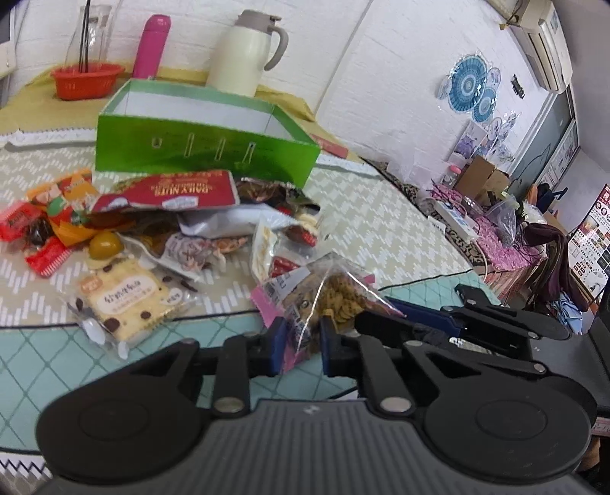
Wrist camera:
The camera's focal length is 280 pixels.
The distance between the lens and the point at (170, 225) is 198 millimeters.
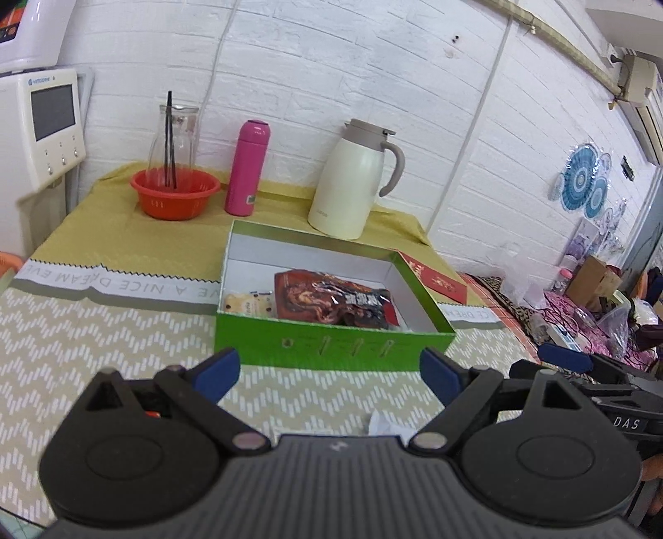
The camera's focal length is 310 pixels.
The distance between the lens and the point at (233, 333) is 274 millimeters.
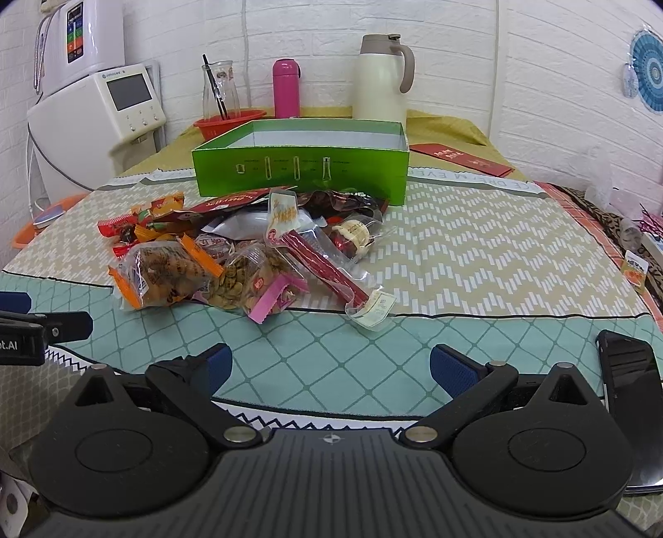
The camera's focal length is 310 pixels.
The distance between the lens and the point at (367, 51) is 564 millimeters.
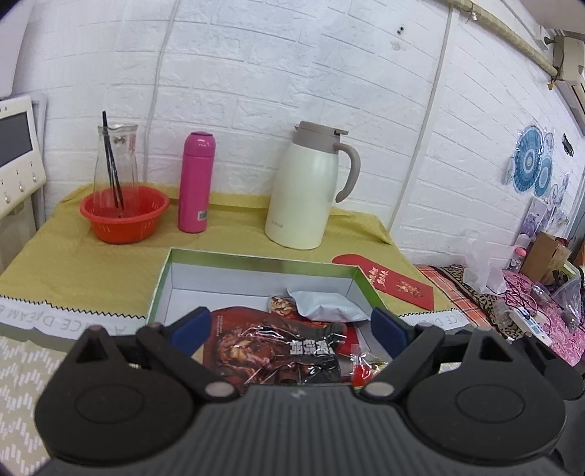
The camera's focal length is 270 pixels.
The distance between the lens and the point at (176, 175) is 539 millimeters.
